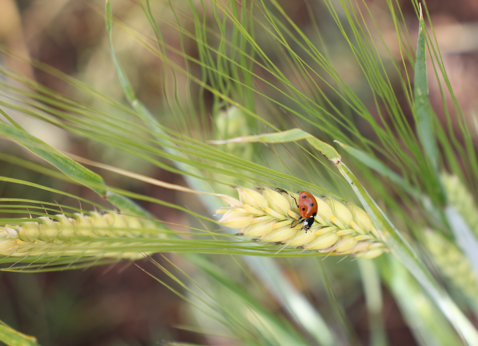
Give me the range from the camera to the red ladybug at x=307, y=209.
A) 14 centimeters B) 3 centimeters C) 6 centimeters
C) 6 centimeters
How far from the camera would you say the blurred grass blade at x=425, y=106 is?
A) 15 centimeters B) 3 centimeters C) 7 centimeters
C) 7 centimeters
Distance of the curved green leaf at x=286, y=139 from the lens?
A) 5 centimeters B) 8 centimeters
A) 5 centimeters
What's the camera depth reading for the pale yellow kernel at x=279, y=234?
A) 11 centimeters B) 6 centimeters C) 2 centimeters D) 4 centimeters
B) 6 centimeters
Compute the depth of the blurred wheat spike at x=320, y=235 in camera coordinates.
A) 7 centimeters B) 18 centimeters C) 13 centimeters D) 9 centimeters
A) 7 centimeters
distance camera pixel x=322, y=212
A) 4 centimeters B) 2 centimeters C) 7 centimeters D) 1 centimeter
C) 7 centimeters
